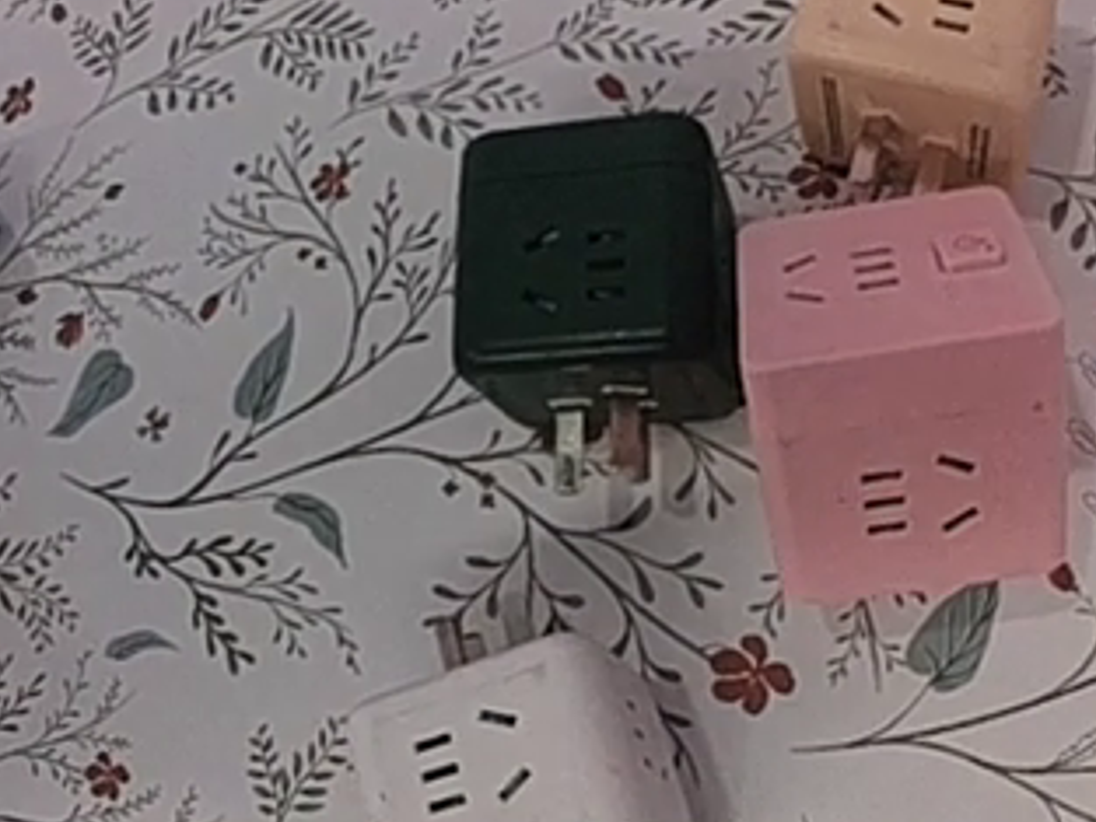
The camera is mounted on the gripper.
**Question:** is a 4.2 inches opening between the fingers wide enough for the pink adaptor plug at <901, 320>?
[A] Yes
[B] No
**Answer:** [A] Yes

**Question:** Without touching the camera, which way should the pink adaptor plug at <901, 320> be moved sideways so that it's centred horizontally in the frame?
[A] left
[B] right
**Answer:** [A] left

